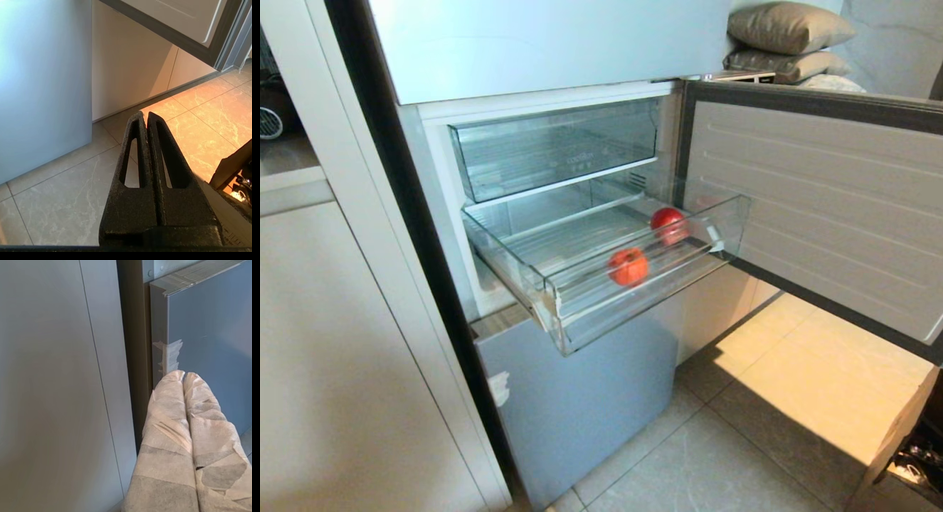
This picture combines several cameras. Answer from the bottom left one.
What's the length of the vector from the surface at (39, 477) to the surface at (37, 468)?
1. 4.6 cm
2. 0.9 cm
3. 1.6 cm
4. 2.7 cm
4

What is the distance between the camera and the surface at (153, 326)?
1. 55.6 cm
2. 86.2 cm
1

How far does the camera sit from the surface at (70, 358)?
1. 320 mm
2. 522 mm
2

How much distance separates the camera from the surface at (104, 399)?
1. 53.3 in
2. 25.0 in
2

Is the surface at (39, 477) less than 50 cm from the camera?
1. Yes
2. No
2

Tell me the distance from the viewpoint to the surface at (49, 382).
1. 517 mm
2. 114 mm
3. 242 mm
1

